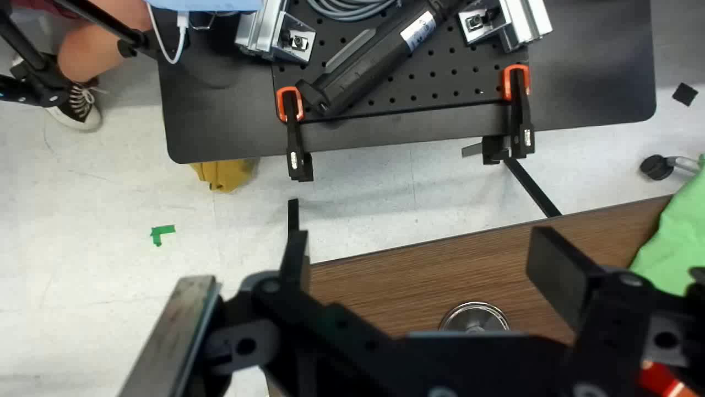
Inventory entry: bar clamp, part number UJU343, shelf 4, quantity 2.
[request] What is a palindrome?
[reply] A palindrome is a word or phrase that reads the same forwards and backwards.
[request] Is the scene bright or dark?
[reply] Bright
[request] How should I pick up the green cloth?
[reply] Pinch a raised fold of the fabric and lift it slowly.
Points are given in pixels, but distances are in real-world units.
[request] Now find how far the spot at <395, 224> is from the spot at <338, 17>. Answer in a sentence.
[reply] The vector from the spot at <338, 17> to the spot at <395, 224> has a length of 85.3 cm.
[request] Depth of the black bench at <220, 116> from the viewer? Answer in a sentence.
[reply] In camera coordinates, the black bench at <220, 116> has a depth of 50.7 cm.
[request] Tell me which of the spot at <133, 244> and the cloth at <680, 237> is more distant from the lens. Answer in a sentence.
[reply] Measured from the camera, the farther of the spot at <133, 244> and the cloth at <680, 237> is the spot at <133, 244>.
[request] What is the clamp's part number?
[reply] Part number UJU343
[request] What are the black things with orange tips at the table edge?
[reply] They are clamps gripping the edge of the table.
